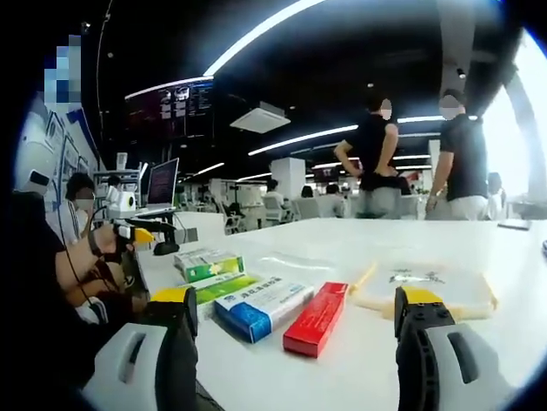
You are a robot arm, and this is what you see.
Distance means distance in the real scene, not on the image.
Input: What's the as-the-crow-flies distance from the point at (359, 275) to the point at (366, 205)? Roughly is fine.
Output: 969 mm.
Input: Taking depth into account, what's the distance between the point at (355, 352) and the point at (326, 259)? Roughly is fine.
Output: 317 mm.
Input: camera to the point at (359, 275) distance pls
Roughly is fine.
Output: 327 mm.
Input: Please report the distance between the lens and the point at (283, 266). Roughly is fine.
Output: 430 mm.
